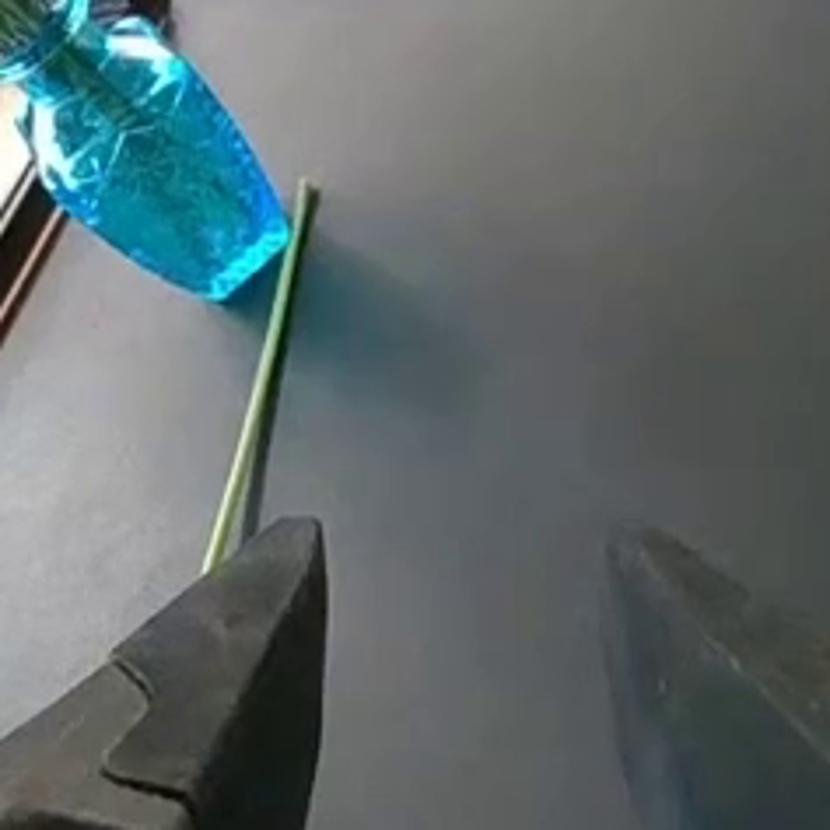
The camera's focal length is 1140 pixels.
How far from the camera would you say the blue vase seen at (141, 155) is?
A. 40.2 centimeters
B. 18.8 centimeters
A
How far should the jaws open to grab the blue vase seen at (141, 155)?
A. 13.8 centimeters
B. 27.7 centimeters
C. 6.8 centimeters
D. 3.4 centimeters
C
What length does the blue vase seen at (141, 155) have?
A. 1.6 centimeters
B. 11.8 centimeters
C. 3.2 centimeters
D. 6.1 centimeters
B
